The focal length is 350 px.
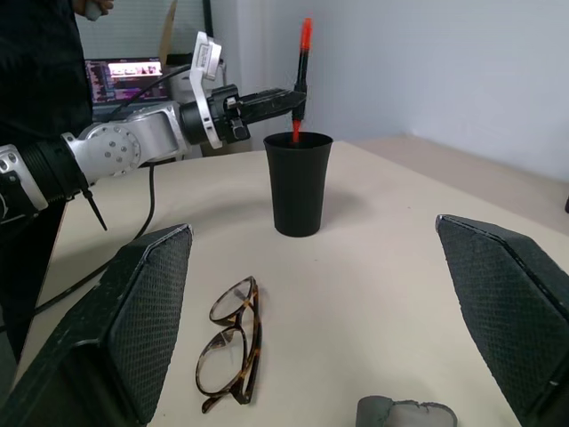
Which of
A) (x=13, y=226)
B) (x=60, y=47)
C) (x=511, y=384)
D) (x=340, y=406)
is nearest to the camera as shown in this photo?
(x=511, y=384)

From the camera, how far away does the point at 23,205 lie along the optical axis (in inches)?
12.55

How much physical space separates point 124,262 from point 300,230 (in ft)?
1.194

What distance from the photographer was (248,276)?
0.368 m

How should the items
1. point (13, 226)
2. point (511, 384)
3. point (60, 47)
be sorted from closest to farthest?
point (511, 384), point (13, 226), point (60, 47)

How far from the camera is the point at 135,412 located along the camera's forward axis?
6.4 centimetres

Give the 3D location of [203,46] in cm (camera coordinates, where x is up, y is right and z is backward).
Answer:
(17.3, -8.1, -36.2)

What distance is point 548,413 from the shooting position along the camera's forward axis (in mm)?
62

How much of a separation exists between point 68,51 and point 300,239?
786 millimetres

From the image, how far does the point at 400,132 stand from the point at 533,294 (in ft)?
2.983

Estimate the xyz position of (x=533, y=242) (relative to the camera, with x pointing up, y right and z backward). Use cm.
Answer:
(-0.6, 5.3, -7.3)

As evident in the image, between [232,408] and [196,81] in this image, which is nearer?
[232,408]

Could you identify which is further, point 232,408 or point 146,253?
point 232,408

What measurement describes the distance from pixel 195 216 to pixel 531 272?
454mm

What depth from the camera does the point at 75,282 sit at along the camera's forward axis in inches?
14.49

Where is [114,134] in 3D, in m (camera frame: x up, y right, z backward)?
(0.080, -0.169, -0.354)

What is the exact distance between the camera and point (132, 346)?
0.063 m

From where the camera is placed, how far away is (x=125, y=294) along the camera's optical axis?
0.063m

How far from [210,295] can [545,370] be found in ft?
1.007

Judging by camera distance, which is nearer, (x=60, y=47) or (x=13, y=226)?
(x=13, y=226)

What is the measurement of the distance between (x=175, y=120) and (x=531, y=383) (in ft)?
1.239

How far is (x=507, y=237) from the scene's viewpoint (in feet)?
0.246

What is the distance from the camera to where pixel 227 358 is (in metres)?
0.274
